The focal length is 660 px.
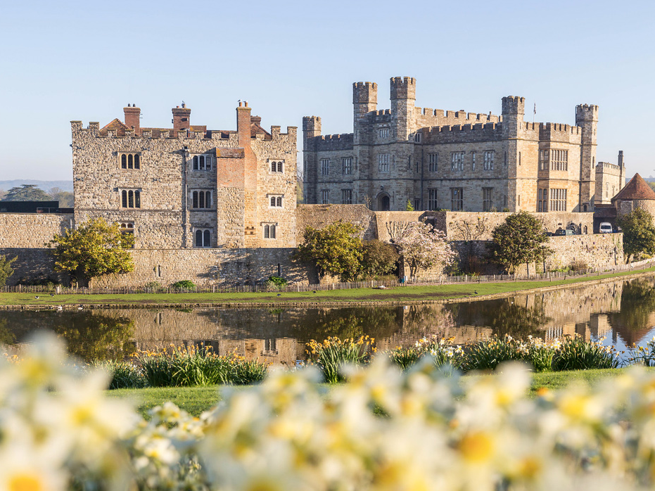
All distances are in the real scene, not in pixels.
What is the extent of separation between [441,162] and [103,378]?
48.8 meters

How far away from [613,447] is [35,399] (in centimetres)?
219

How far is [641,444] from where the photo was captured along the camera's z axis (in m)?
2.66

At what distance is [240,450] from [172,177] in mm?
37825

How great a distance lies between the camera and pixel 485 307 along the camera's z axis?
107 feet

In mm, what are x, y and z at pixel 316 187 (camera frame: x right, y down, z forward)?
(-977, -4828, 54539)

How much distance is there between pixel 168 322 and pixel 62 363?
26410mm

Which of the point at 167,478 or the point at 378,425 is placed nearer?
the point at 378,425

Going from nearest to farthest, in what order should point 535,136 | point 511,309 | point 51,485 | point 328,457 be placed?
point 51,485, point 328,457, point 511,309, point 535,136

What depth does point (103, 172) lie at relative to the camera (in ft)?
125

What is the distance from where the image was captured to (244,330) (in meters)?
26.8

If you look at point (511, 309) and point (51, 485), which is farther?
point (511, 309)

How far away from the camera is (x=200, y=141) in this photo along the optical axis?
1524 inches

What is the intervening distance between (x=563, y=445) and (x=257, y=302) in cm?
2986

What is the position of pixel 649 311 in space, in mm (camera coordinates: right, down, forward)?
(16075, 3275, 33572)

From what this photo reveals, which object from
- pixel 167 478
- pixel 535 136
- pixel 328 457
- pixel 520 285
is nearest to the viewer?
pixel 328 457

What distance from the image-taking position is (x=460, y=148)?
1926 inches

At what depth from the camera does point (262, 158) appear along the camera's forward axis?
3979cm

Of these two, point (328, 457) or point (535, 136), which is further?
point (535, 136)

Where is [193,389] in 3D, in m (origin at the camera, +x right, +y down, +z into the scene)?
(-2.22, 2.37, 10.82)

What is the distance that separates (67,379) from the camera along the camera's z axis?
226 cm

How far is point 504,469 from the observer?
218 centimetres

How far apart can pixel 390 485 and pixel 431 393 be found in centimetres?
72
